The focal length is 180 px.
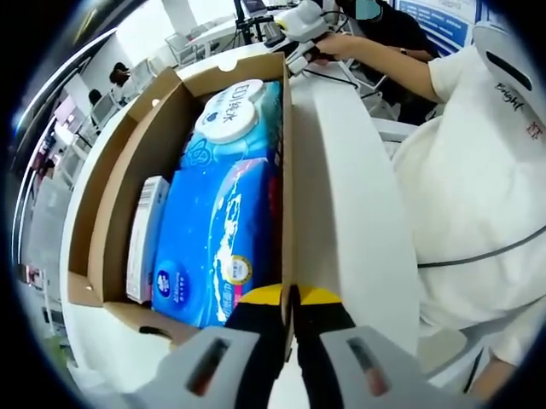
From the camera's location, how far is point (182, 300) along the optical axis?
4.24 inches

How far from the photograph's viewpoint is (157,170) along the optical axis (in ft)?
0.568

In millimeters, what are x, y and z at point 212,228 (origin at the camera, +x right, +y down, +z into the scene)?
(-53, 16, 125)

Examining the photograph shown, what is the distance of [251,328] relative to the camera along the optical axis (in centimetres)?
6.3

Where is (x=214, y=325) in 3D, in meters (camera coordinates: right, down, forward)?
(-0.048, 0.081, 0.098)

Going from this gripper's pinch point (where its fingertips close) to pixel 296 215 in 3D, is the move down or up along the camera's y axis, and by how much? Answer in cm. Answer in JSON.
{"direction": "up", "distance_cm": 4.2}

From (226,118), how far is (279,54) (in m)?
0.120

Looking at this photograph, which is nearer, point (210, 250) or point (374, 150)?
point (210, 250)

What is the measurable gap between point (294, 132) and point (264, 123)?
0.077 m

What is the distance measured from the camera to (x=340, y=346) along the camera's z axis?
4.9cm

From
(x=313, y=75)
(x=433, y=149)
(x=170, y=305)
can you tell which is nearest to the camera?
(x=170, y=305)

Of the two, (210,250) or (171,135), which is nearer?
(210,250)

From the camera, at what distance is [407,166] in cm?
19.6

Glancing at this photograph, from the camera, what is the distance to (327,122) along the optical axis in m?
0.227

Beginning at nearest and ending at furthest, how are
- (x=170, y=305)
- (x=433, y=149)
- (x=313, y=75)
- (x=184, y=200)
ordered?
(x=170, y=305) → (x=184, y=200) → (x=433, y=149) → (x=313, y=75)

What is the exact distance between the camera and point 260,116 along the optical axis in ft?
0.536

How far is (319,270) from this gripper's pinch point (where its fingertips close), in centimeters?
4.8

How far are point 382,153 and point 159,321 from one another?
0.288 m

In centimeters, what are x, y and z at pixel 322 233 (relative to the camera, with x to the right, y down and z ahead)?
(3.7, 2.5, 17.0)

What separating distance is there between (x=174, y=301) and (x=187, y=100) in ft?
0.871

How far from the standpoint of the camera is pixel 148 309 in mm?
106

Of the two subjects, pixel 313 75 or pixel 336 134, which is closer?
pixel 336 134

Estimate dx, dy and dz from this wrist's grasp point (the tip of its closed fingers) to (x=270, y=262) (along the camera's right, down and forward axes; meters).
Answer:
(-0.008, -0.008, 0.007)

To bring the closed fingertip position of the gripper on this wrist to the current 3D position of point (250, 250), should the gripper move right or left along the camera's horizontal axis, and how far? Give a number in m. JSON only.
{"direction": "left", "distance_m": 0.020}

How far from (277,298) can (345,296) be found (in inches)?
3.48

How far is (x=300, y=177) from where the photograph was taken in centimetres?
19.7

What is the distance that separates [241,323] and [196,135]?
7.24 inches
